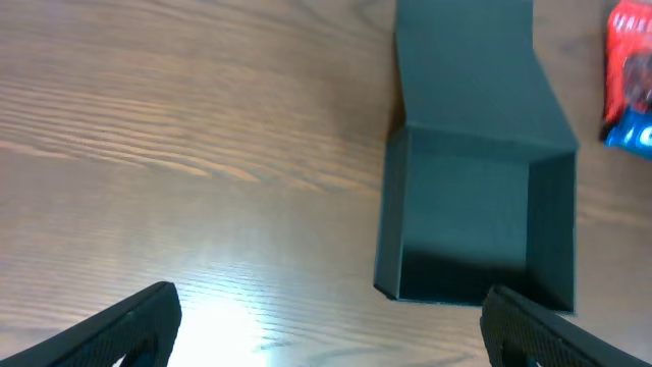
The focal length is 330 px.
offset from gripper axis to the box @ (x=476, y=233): right: 18.8 centimeters, down: 17.1 centimeters
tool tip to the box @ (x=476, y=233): 37.8 centimeters
